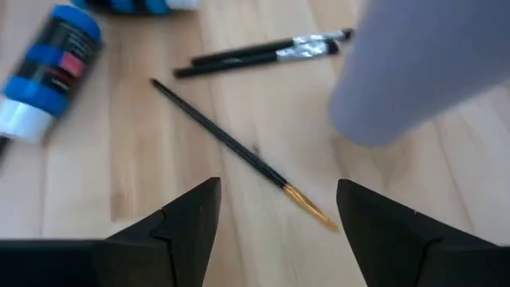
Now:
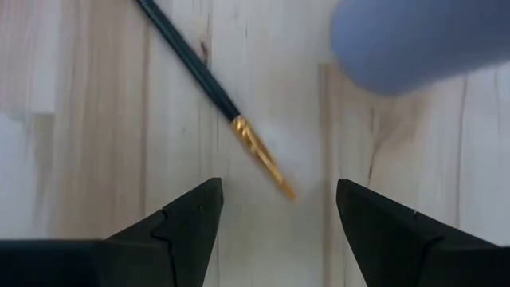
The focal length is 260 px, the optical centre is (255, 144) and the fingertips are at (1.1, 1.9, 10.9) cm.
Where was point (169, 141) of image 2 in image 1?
[247, 211]
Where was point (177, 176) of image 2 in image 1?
[259, 237]
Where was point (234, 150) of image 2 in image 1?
[290, 206]
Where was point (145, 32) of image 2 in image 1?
[218, 146]
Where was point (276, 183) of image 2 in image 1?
[323, 223]
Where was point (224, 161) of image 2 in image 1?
[285, 215]
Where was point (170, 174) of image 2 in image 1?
[254, 236]
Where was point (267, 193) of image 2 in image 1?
[319, 231]
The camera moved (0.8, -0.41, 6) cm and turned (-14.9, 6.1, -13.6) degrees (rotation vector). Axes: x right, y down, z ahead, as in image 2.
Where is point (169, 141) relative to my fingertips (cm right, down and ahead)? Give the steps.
Same point in image 1: (247, 211)
Lens distortion: small
Without the rotation = (247, 211) rotated by (14.9, -6.1, 13.6) degrees = (212, 136)
Disparity in x = 212 - 169 = 43 px
Pixels from centre = 212 - 255 = -43 px
Depth = (focal length · move right - pixels from centre · move ahead) / disparity = (260 · 0.8 - (-43) · 6) / 43 = (208 - (-258)) / 43 = 466 / 43 = 10.8 cm
Right of the camera = (x - centre x) · depth / focal length = (169 - 255) · 10.8 / 260 = -3.6 cm
Down from the camera = (y - centre y) · depth / focal length = (141 - 144) · 10.8 / 260 = -0.1 cm
From the fingertips = (right, down, depth) - fingertips = (-3.6, -0.1, 10.8) - (1.1, 1.9, 10.9) = (-4.7, -2.0, -0.1) cm
Between the fingers? no
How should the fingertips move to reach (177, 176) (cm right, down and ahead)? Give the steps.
Same point in image 1: (259, 237)
Lens distortion: small
Without the rotation = (259, 237) rotated by (14.9, -6.1, 13.6) degrees = (219, 162)
Disparity in x = 219 - 177 = 42 px
Pixels from centre = 219 - 255 = -36 px
Depth = (focal length · move right - pixels from centre · move ahead) / disparity = (260 · 0.8 - (-36) · 6) / 42 = (208 - (-216)) / 42 = 424 / 42 = 10.1 cm
Right of the camera = (x - centre x) · depth / focal length = (177 - 255) · 10.1 / 260 = -3.0 cm
Down from the camera = (y - centre y) · depth / focal length = (176 - 144) · 10.1 / 260 = 1.2 cm
From the fingertips = (right, down, depth) - fingertips = (-3.0, 1.2, 10.1) - (1.1, 1.9, 10.9) = (-4.1, -0.7, -0.8) cm
Between the fingers? maybe
